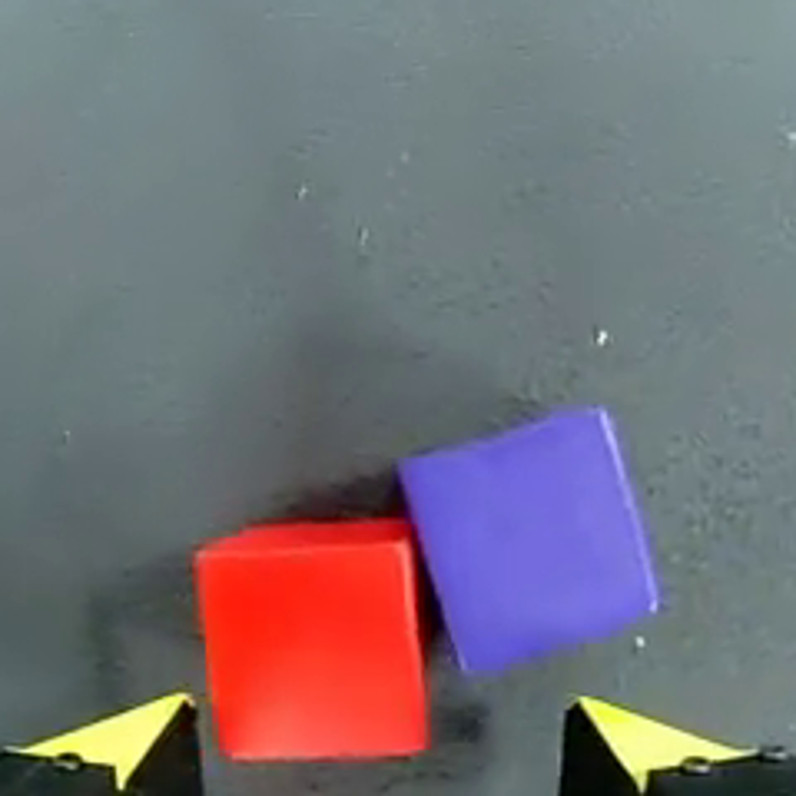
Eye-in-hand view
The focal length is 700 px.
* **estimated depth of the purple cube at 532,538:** 0.088m
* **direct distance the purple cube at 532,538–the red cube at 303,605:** 0.031m
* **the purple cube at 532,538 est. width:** 0.028m
